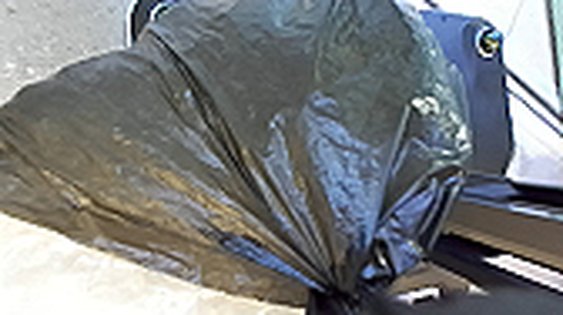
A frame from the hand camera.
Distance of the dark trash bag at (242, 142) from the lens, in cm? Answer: 13.9 cm.
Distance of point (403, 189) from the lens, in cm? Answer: 13.5 cm.
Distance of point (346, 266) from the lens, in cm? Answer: 12.1 cm.
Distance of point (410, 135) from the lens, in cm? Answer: 14.1 cm.
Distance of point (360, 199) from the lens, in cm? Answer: 12.7 cm.
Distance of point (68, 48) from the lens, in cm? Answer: 59.4 cm.
